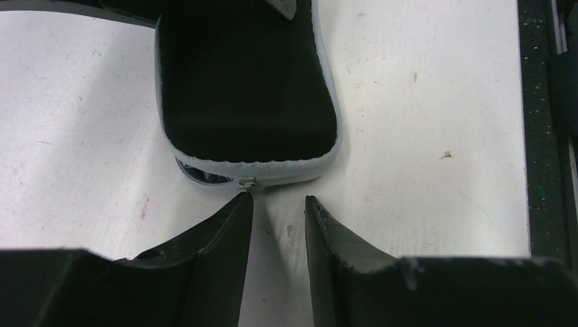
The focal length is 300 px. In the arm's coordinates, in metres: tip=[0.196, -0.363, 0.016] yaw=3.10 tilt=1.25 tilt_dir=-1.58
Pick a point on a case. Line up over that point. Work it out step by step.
Case: at (245, 82)
Where the gripper would land: (277, 200)
Gap right in the picture ≈ -0.007 m
Gap up in the picture ≈ 0.037 m
Picture right, in the arm's axes = (cos(yaw), sin(yaw)) = (cos(3.10), sin(3.10)) = (-0.999, 0.042)
Picture up, in the arm's axes = (-sin(yaw), cos(yaw)) = (-0.042, -0.999)
Move = gap right * picture right + gap up * picture up = -0.007 * (-0.999, 0.042) + 0.037 * (-0.042, -0.999) = (0.005, -0.037) m
New position = tip + move = (0.196, -0.363) + (0.005, -0.037) = (0.201, -0.400) m
Length of the move = sqrt(0.005^2 + (-0.037)^2) = 0.037 m
Lined up to begin with (within 0.02 m)? 0.037 >= 0.02, so no
